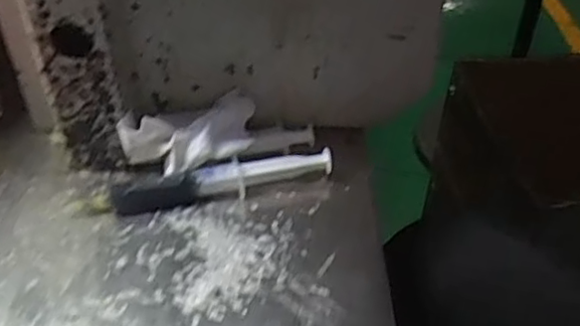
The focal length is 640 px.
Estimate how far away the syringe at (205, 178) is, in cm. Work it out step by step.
Edge pixels: (77, 205), (332, 163)
True span ≈ 15.9 cm
Apparent span = √((332 - 77)² + (205 - 163)²) = 258 px
Depth = focal length · true span / apparent span = 640 · 15.9 / 258 = 39.4 cm
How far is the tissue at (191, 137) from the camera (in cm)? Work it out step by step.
Edge pixels: (120, 143), (254, 112)
True span ≈ 8.8 cm
Apparent span = √((254 - 120)² + (143 - 112)²) = 138 px
Depth = focal length · true span / apparent span = 640 · 8.8 / 138 = 40.8 cm
